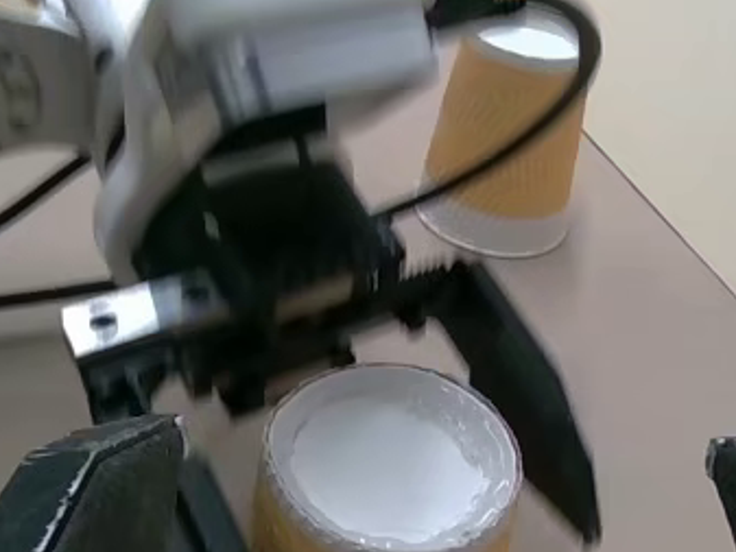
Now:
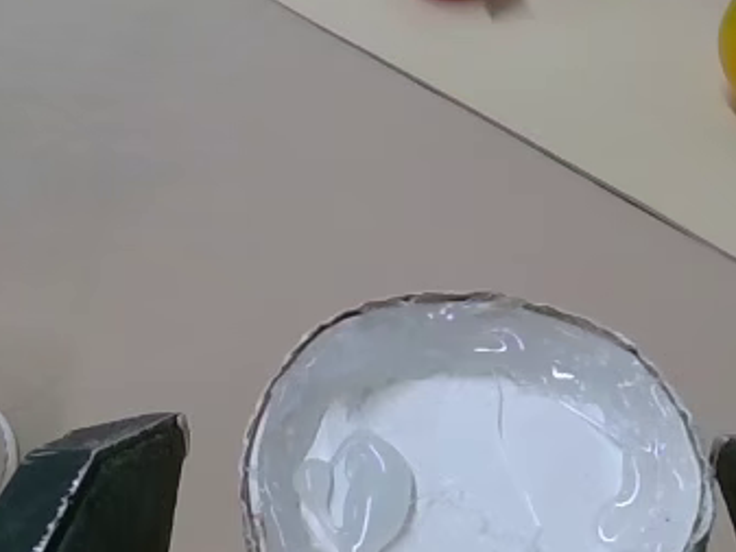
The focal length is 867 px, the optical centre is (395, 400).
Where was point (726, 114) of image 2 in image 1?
out of view
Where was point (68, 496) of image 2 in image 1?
on the gripper
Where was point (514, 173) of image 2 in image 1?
out of view
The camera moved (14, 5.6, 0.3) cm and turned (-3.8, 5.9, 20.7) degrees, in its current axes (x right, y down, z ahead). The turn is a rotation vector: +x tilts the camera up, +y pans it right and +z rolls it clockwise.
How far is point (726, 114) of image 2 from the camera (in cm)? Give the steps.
Match in image 1: out of view, so can't triangulate
Depth ≈ 31.0 cm
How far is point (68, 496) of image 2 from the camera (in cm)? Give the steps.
Match in image 1: it moves with the camera, so can't triangulate
Depth ≈ 7.0 cm
